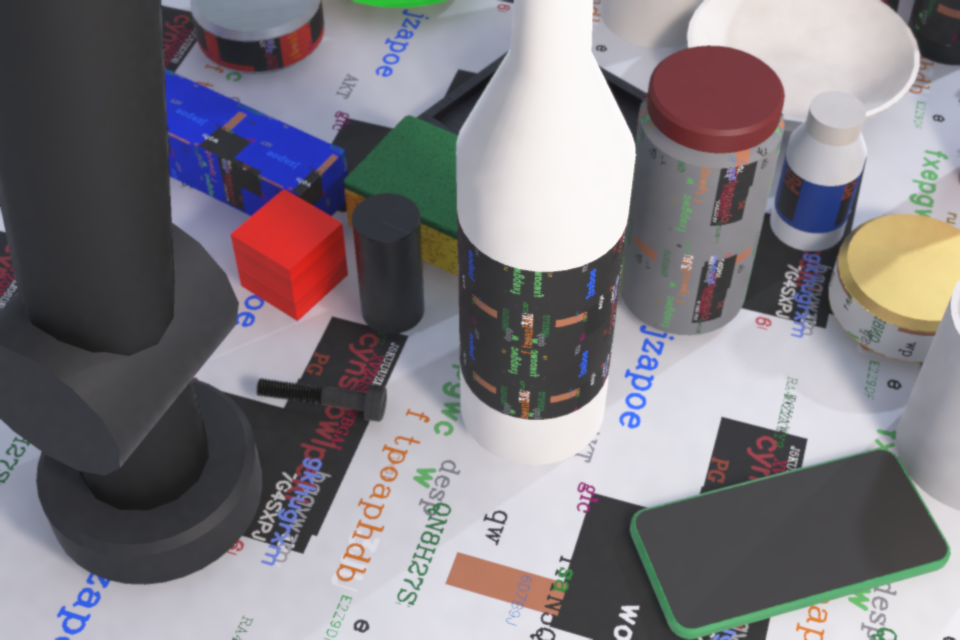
farther from camera: the surface at (x=507, y=58) than the can located at (x=896, y=283)? Reply YES or NO. Answer: NO
Quick one: depth of the bottle located at (x=820, y=173) in centimeters? Number only. Answer: 74.6
If you measured from the camera, how much farther would the block located at (x=290, y=254) be than the surface at (x=145, y=83) in centimeters? Number only. Answer: 29.0
What's the distance to the bolt located at (x=328, y=396) from the camera position in centimeters? Number only. Answer: 71.0
What's the distance between the block located at (x=290, y=254) and the bottle located at (x=820, y=173) in centimeters? Number only. Answer: 29.1
